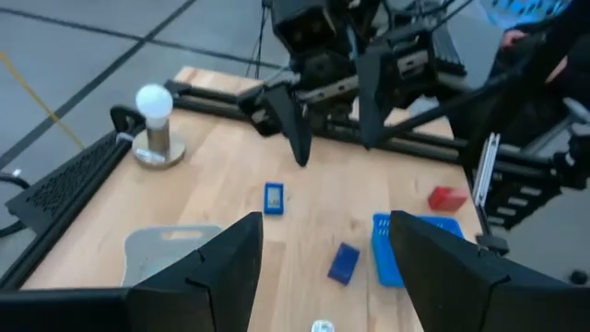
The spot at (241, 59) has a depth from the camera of 2.555 m.
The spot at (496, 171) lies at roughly 0.694 m from the camera.
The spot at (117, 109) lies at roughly 0.627 m from the camera.
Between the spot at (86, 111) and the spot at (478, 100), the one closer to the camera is the spot at (478, 100).
